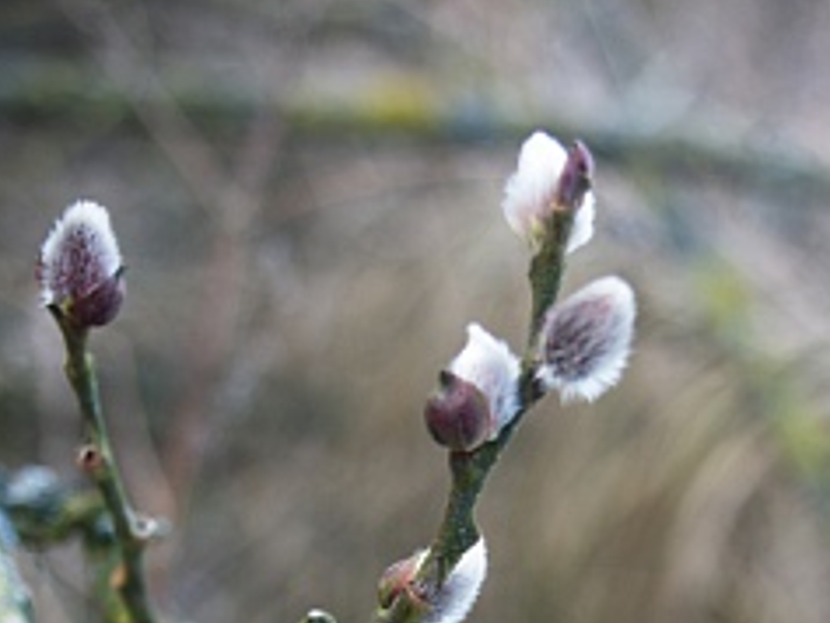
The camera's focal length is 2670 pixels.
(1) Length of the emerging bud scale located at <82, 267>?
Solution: Around 1.1 cm
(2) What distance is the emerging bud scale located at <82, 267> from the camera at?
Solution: Around 23.2 cm
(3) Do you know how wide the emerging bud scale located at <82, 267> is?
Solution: Around 0.7 cm
